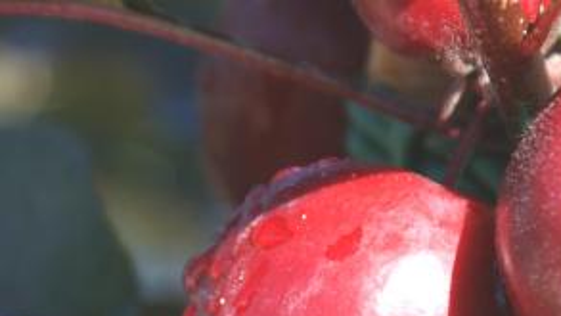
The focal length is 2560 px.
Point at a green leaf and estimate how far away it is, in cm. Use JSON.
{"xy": [420, 152], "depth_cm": 30.2}
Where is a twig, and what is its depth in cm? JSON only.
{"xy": [466, 144], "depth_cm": 25.6}
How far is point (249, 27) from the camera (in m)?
0.31
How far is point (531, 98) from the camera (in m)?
0.24
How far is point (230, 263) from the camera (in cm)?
24.7
